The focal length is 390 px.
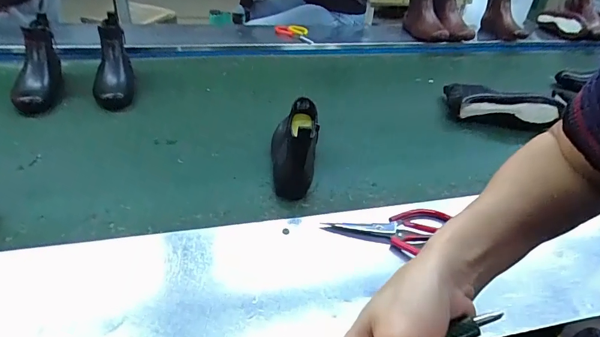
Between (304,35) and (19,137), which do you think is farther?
(304,35)

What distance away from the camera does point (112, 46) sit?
36.02 inches

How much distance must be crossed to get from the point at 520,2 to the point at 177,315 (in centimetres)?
236.9

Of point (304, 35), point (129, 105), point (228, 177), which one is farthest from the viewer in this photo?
point (304, 35)

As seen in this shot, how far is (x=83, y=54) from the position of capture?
1.068 metres

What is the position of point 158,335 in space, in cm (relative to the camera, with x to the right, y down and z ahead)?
(-15.3, 18.1, 41.8)

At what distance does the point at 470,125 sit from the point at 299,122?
0.470 meters

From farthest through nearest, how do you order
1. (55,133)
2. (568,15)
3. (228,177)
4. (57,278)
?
(568,15) > (55,133) > (228,177) > (57,278)

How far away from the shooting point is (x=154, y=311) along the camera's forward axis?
1.441 feet

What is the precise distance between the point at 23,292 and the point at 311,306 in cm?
33.0

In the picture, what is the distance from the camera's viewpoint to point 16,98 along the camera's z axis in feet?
2.630

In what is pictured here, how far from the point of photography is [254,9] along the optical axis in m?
1.538

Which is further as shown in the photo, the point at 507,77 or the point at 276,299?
the point at 507,77

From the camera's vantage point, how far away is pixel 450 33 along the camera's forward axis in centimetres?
126.4

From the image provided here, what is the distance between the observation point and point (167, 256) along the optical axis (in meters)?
0.499

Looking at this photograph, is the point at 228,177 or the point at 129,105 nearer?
the point at 228,177

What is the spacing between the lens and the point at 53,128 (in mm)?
780

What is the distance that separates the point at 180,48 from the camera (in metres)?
1.134

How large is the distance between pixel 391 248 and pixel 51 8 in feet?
5.466

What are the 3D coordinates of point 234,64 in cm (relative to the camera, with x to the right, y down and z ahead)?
(-21.1, -33.7, 125.0)

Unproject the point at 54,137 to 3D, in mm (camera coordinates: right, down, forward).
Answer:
(-479, -61, 752)

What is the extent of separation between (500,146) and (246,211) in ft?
1.965

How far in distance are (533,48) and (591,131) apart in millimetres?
1361
